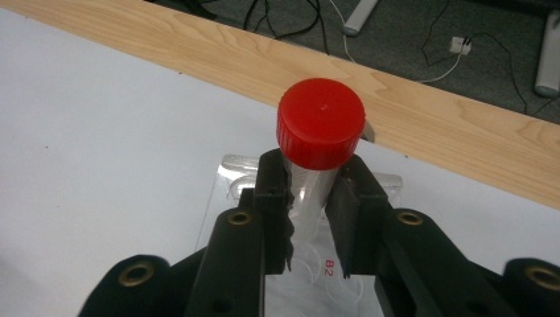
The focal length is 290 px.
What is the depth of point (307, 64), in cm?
28.6
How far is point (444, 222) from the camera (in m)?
0.186
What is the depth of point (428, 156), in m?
0.231
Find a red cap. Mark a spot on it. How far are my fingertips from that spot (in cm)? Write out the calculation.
Where the fingertips would meet: at (302, 174), depth ~ 11.2 cm
Red cap: at (321, 115), depth ~ 5.6 cm
Forward = object depth - fingertip depth = 5.6 - 11.2 = -5.6 cm
Right of the fingertips ~ -0.1 cm
Down from the fingertips ~ -1.5 cm
Straight-line distance = sqrt(forward**2 + right**2 + down**2) = sqrt((-5.6)**2 + (-0.1)**2 + (-1.5)**2) = 5.8 cm
